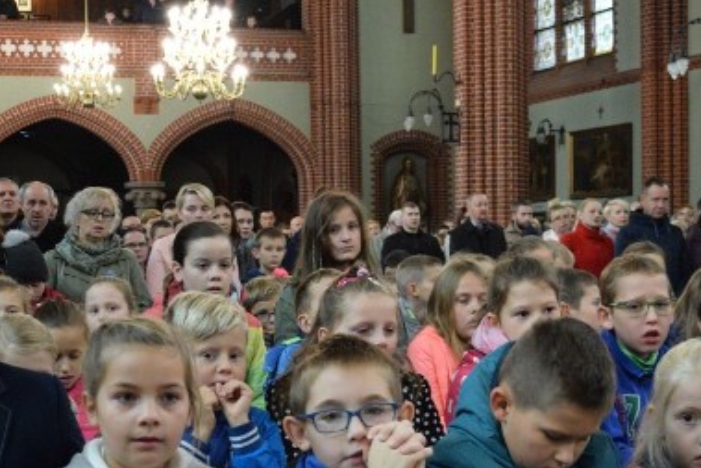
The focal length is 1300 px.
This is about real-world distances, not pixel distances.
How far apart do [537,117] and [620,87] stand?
308 cm

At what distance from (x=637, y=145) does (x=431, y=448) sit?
1878cm

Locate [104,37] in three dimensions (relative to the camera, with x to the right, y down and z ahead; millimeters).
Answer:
(-4003, -3170, 21428)

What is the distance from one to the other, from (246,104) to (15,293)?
17475 millimetres

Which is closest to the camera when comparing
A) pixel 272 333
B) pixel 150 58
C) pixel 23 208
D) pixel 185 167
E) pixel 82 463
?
pixel 82 463

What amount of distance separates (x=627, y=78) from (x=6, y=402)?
19.2 m

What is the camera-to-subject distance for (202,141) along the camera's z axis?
26.3 metres

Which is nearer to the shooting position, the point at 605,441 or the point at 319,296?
the point at 605,441

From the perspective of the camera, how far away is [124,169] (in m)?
25.6

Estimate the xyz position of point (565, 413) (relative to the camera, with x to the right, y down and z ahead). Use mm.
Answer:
(415, 347, 2483)

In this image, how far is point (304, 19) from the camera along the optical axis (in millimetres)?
22708

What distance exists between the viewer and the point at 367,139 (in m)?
22.9

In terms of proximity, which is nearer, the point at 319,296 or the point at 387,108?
the point at 319,296

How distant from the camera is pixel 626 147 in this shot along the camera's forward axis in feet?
68.4

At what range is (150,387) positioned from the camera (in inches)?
96.7

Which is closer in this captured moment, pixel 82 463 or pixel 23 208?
pixel 82 463

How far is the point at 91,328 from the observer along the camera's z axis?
16.0 ft

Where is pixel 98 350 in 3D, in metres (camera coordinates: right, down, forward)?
(-0.50, 0.23, 2.56)

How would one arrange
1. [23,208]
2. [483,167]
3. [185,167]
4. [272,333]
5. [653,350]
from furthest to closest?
[185,167] → [483,167] → [23,208] → [272,333] → [653,350]

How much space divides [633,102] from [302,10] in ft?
19.6

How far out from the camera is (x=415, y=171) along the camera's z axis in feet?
76.1

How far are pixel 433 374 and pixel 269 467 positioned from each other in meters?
1.08

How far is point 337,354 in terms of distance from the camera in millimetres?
2540
